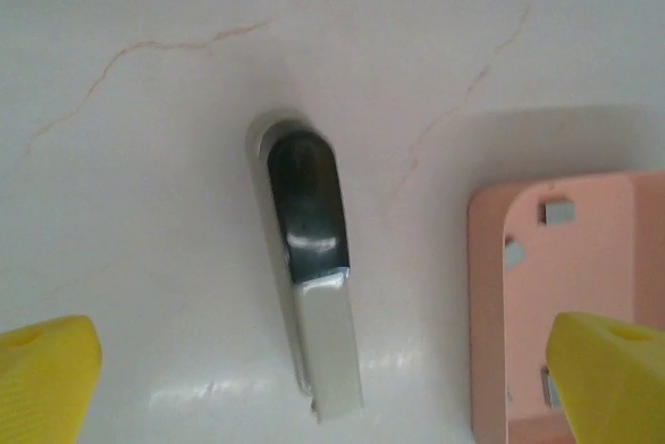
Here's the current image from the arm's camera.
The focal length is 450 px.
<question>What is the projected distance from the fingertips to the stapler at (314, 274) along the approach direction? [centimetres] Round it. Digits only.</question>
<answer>8</answer>
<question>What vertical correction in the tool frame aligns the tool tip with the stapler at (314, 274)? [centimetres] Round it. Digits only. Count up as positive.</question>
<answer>-5</answer>
